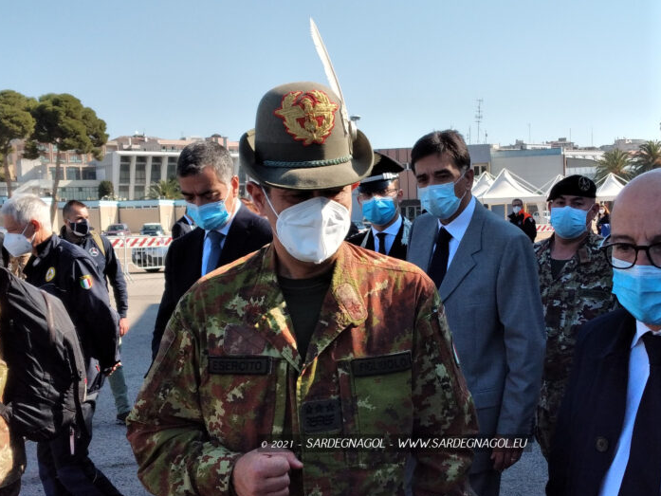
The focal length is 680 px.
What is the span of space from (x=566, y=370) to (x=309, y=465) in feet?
8.33

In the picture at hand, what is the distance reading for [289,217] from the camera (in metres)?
1.79

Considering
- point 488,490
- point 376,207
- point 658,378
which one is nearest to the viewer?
point 658,378

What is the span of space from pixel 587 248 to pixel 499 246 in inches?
51.7

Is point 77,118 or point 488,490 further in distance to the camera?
point 77,118

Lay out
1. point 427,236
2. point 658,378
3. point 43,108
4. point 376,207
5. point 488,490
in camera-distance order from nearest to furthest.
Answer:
point 658,378
point 488,490
point 427,236
point 376,207
point 43,108

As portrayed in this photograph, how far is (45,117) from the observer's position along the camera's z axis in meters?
46.8

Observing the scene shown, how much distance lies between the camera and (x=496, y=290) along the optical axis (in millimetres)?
2926

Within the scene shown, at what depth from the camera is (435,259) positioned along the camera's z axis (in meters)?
3.27

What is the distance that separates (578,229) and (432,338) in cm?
280

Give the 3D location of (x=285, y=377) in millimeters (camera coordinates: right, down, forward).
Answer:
(-112, 329, 1722)

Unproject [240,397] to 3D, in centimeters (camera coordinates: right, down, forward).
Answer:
(-23, 38, 173)

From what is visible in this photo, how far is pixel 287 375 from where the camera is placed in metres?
1.73

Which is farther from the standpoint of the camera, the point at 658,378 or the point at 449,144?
the point at 449,144

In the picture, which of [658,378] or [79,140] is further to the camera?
[79,140]

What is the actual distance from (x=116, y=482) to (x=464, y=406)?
4.12 meters

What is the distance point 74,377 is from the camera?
347 cm

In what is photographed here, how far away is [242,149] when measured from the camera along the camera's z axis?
1.83m

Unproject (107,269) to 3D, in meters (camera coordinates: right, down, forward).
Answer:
(-2.22, 0.22, 6.89)

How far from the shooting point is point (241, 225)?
12.6ft

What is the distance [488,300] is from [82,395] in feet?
7.24

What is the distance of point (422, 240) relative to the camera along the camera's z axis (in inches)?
135

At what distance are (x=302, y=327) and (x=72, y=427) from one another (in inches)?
93.5
